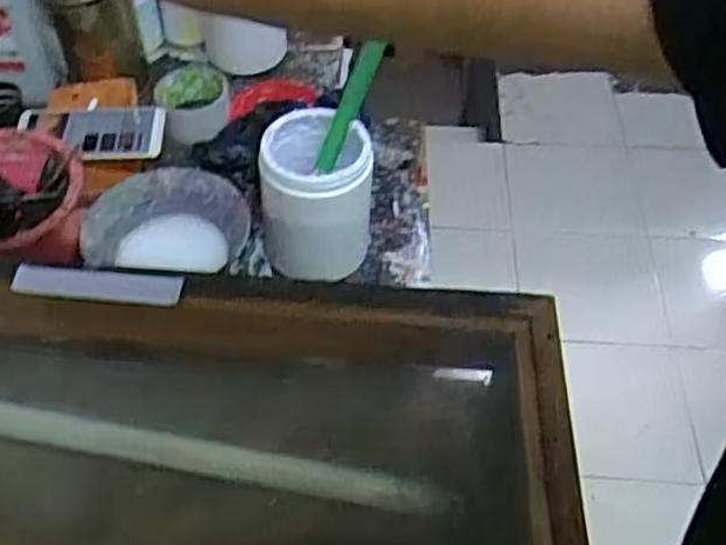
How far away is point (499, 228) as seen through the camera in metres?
1.811

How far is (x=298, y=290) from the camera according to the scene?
23.81 inches

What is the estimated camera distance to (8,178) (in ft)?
2.486

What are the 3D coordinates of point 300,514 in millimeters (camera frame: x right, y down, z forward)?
(-48, 186, 612)

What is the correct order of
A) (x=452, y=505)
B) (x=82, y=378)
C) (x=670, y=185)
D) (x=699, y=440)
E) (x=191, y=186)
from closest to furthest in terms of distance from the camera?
(x=452, y=505)
(x=82, y=378)
(x=191, y=186)
(x=699, y=440)
(x=670, y=185)

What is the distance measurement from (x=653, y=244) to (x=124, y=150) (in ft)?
4.712

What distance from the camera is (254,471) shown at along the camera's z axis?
0.588 metres

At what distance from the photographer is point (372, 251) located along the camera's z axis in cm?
80.5

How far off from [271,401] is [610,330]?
1.446 meters

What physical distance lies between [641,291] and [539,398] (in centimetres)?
154.2

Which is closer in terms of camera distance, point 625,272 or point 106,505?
point 106,505

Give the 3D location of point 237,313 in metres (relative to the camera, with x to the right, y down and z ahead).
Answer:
(-0.094, 0.031, 0.593)

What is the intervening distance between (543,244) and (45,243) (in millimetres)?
1379

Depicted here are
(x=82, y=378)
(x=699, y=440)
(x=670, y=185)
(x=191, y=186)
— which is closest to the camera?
(x=82, y=378)

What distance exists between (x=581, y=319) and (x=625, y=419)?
493mm

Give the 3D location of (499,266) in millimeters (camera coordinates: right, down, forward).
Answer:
(311, -13, 1887)

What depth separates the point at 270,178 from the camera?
27.40 inches

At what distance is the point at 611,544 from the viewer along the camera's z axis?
4.730 feet

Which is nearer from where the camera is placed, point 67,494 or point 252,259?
point 67,494

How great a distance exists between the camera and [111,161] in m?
0.819

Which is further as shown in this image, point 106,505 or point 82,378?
point 82,378

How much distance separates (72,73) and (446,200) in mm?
936

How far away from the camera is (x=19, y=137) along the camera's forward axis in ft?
2.389
